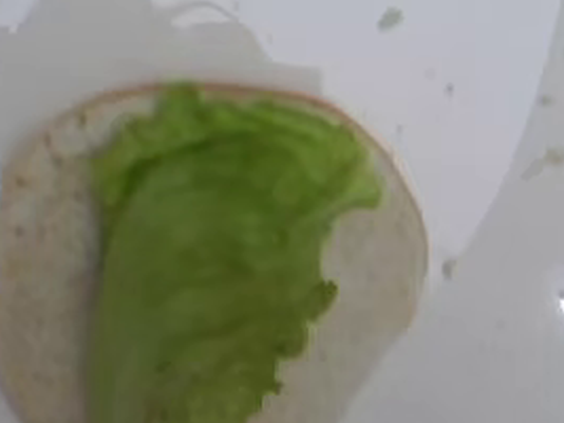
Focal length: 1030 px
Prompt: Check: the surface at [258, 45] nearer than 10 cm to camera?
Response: no

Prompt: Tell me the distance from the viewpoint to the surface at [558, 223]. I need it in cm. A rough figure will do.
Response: The depth is 22 cm.

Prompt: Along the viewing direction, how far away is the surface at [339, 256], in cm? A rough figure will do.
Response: The depth is 20 cm.

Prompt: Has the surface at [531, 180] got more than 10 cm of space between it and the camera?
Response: yes

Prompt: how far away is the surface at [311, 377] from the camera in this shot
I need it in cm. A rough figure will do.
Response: It's about 21 cm away.

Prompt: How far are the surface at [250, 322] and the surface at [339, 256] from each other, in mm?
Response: Looks like 24 mm.

